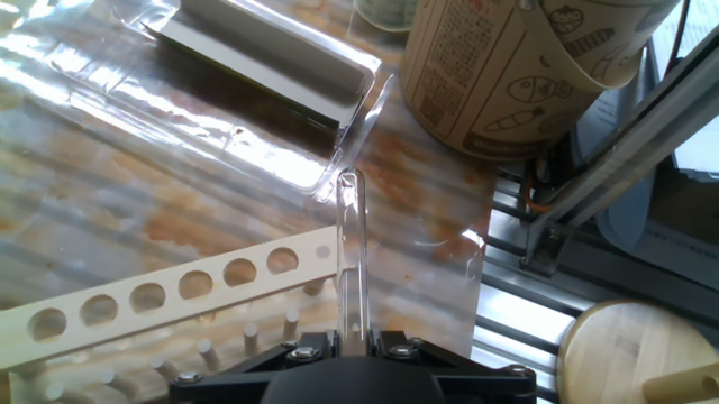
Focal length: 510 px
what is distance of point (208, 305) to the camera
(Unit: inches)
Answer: The camera is 12.8 in from point (208, 305).
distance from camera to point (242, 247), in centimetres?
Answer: Close to 43.6 cm.
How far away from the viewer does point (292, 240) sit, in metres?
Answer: Around 0.357 m.
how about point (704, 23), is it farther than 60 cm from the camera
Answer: no
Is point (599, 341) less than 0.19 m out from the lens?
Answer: no
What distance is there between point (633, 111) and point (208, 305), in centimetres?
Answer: My estimate is 32.2 cm.
